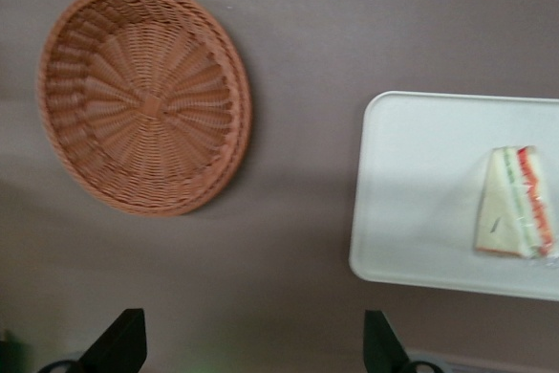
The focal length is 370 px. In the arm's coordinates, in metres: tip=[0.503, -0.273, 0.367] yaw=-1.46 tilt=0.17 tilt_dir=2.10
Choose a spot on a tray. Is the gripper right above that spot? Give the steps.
Tray: at (417, 190)
Where the gripper would land: (316, 171)
Gap right in the image ≈ 0.136 m
Gap up in the image ≈ -0.024 m
Image right, in the arm's axes = (cos(yaw), sin(yaw)) = (cos(-1.46), sin(-1.46)) = (0.111, -0.994)
Image up, in the arm's axes = (-sin(yaw), cos(yaw)) = (0.994, 0.111)
Move = gap right × image right + gap up × image up = 0.136 × (0.111, -0.994) + (-0.024) × (0.994, 0.111) = (-0.009, -0.138) m
Target = tip + move = (0.503, -0.273) + (-0.009, -0.138) = (0.494, -0.411) m
Length of the move = √((-0.009)² + (-0.138)²) = 0.138 m
Lined up (within 0.02 m)? 0.138 ≥ 0.02, so no
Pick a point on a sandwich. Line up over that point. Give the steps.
Sandwich: at (516, 216)
Where the gripper would land: (316, 171)
Gap right in the image ≈ 0.233 m
Gap up in the image ≈ -0.036 m
Image right, in the arm's axes = (cos(yaw), sin(yaw)) = (cos(-1.46), sin(-1.46)) = (0.111, -0.994)
Image up, in the arm's axes = (-sin(yaw), cos(yaw)) = (0.994, 0.111)
Move = gap right × image right + gap up × image up = 0.233 × (0.111, -0.994) + (-0.036) × (0.994, 0.111) = (-0.010, -0.236) m
Target = tip + move = (0.503, -0.273) + (-0.010, -0.236) = (0.493, -0.509) m
Length of the move = √((-0.010)² + (-0.236)²) = 0.236 m
Already lined up (within 0.02 m)? 0.236 ≥ 0.02, so no
